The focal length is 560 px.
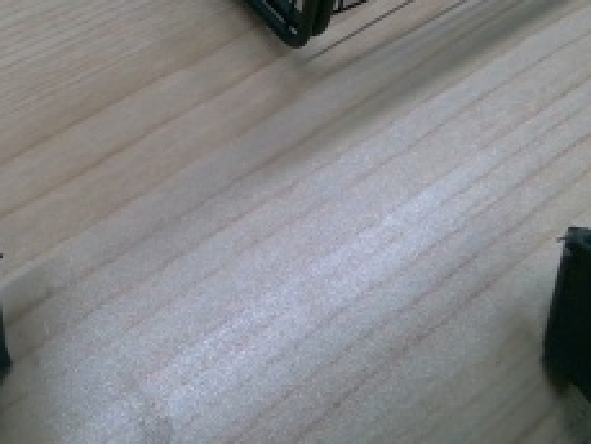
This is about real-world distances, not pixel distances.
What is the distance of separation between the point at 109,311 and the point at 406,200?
0.060 m

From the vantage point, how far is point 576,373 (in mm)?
89

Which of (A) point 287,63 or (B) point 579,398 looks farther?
(A) point 287,63

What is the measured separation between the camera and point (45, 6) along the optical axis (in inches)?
4.96

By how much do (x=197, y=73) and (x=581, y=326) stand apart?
0.283 ft

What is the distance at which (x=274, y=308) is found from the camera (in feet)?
0.330

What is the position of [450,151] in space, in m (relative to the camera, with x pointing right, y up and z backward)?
(0.031, 0.015, -0.120)

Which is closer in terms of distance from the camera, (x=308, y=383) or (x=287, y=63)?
(x=308, y=383)

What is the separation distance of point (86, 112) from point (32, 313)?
1.76 inches

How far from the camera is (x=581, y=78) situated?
134 millimetres

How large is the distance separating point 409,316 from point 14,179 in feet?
0.262

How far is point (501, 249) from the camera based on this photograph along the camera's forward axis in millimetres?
112

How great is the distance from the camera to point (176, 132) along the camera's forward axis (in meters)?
0.114

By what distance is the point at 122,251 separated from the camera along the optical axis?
0.101 meters

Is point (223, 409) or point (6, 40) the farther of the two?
point (6, 40)

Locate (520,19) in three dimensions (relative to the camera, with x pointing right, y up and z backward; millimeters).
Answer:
(52, 48, -140)

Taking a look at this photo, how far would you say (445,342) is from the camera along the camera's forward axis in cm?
10.2

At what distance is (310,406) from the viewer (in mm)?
94

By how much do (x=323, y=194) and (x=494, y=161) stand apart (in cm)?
3.6

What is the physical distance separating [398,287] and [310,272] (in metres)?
0.016

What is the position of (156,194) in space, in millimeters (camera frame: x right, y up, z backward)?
(-28, 5, -108)
